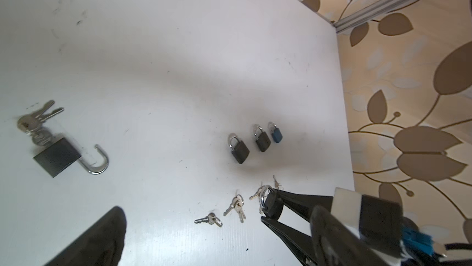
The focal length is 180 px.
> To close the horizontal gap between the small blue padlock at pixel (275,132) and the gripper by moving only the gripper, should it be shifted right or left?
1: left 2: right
2
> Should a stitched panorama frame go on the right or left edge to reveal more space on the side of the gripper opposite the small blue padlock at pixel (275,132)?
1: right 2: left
2
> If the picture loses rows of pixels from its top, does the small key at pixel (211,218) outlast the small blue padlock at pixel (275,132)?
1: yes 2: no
1
